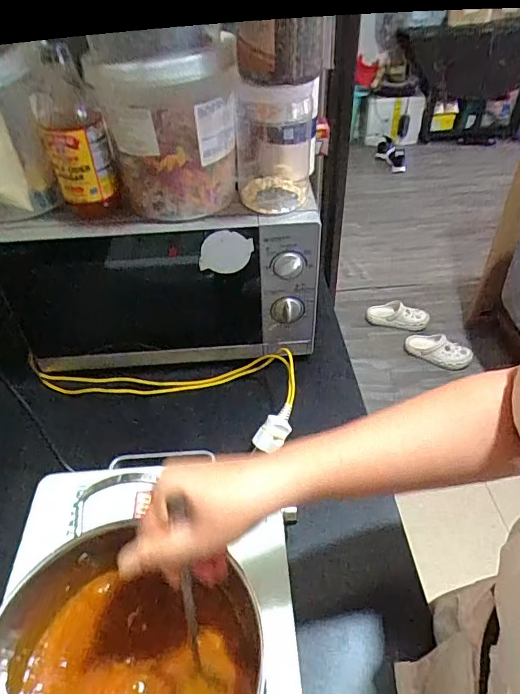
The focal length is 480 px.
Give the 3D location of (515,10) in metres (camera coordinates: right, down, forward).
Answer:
(1.126, -1.483, 2.106)

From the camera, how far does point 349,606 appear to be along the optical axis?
0.524 metres

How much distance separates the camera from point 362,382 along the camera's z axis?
174.9 centimetres

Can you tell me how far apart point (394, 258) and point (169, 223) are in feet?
6.133

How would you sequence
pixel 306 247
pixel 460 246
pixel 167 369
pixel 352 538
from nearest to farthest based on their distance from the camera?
1. pixel 352 538
2. pixel 306 247
3. pixel 167 369
4. pixel 460 246

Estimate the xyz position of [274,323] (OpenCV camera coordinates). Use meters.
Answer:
(0.022, -0.035, 0.713)

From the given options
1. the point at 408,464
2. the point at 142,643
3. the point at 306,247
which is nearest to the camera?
the point at 408,464

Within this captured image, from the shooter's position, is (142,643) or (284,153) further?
(284,153)

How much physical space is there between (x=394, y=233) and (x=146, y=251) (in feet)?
6.708

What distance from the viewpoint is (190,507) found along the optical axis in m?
0.329

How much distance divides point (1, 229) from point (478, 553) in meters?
0.696

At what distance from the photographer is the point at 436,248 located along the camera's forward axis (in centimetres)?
230.8

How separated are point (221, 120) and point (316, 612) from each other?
1.848 feet

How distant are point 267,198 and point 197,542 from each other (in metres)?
0.448

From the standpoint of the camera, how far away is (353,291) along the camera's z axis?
2.144 metres

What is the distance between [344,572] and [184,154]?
0.513m

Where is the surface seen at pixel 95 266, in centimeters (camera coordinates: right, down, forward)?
(-22.1, -10.8, 64.2)

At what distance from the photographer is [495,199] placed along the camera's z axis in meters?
2.524

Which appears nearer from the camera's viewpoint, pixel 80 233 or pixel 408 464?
pixel 408 464

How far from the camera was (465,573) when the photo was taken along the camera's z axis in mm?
530

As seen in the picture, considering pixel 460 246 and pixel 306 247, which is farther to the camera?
pixel 460 246

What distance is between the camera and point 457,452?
14.47 inches

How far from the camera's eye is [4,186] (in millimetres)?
600
